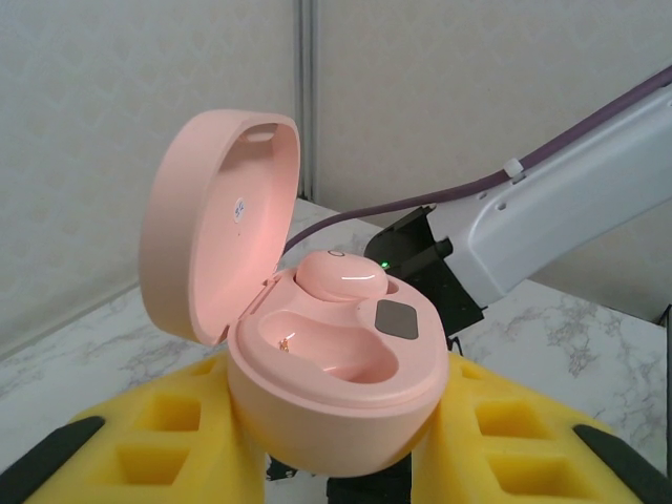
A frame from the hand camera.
Checking: how far is the spot at pixel <246, 37> from the spot at pixel <30, 30> (centimetres)? Reply in plain English.
The Euclidean distance from the spot at pixel <246, 37> to the spot at pixel <30, 30> measures 33.3 centimeters.
Is it the case that the spot at pixel <30, 30> is closer to the camera than the pink charging case @ <337, 399>?
nope
Seen from the camera, which is farther off, the spot at pixel <372, 221> or the spot at pixel <625, 191>? Reply in plain English.
As for the spot at pixel <372, 221> and the spot at pixel <625, 191>, the farther away is the spot at pixel <372, 221>.
Okay, how far behind the spot at pixel <44, 311> does the spot at pixel <246, 37> sit (centimetres)? Reply in plain English.
The spot at pixel <246, 37> is farther from the camera than the spot at pixel <44, 311> by 12.5 centimeters.
depth of the spot at pixel <62, 84>
(Unit: centimetres) Reply in plain English.
From the lens, the spot at pixel <62, 84> is about 48.7 centimeters away.
How long would a straight line from the pink charging case @ <337, 399> to the spot at pixel <372, 221> be (centimetres)? Reply in plain English.
As the crow flies, the pink charging case @ <337, 399> to the spot at pixel <372, 221> is 83.0 centimeters.
Is the camera more than 80 centimeters away from the spot at pixel <24, 237>?
nope
